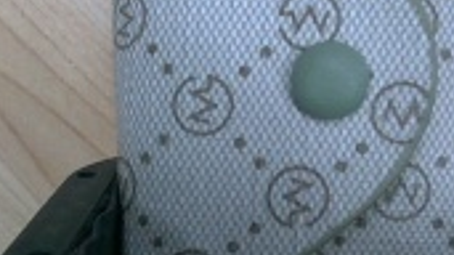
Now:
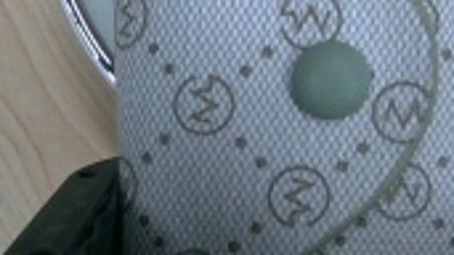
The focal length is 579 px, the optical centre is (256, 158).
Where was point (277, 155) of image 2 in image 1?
moved
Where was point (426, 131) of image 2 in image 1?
moved
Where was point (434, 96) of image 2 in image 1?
moved
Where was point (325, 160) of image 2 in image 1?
moved
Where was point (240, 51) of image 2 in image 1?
moved
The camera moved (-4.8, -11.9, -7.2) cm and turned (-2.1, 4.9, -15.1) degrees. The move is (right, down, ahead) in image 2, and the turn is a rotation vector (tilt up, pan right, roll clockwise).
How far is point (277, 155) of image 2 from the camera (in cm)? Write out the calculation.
In image 1: it moved, so can't triangulate
Estimated depth ≈ 8.0 cm
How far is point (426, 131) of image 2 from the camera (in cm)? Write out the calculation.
In image 1: it moved, so can't triangulate
Estimated depth ≈ 8.0 cm
